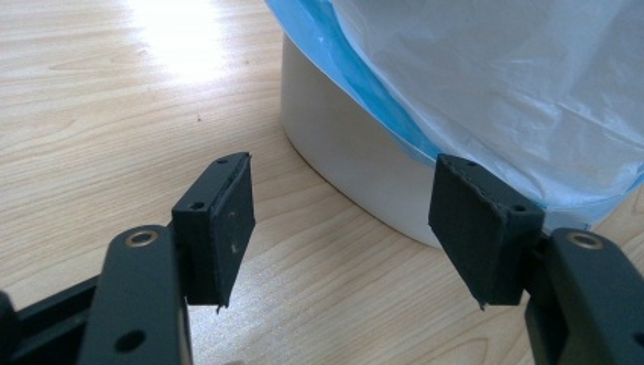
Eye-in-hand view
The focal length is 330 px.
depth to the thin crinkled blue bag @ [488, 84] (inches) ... 3.8
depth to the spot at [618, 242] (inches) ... 9.0
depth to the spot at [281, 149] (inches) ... 8.9
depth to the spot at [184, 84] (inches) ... 9.8
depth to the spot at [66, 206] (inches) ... 6.9
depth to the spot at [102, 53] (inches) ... 10.0
